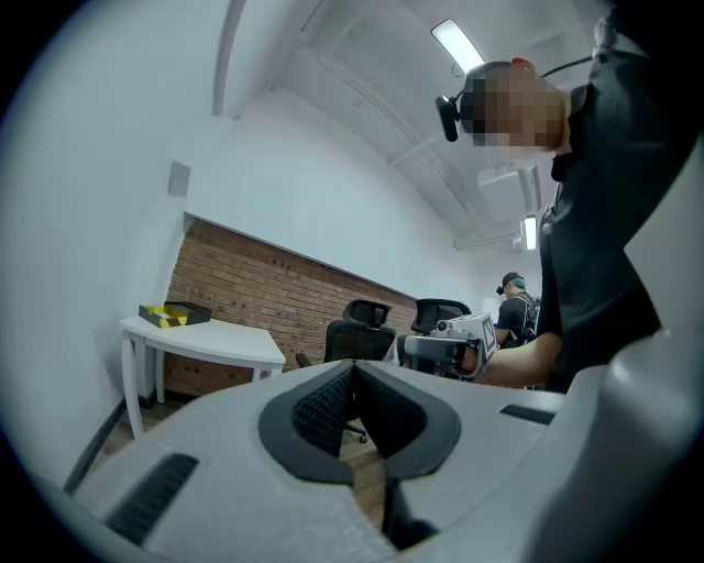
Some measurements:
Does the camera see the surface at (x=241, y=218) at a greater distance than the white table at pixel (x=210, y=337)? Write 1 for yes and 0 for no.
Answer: 1
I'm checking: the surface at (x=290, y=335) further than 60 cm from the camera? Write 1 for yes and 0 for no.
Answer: 1
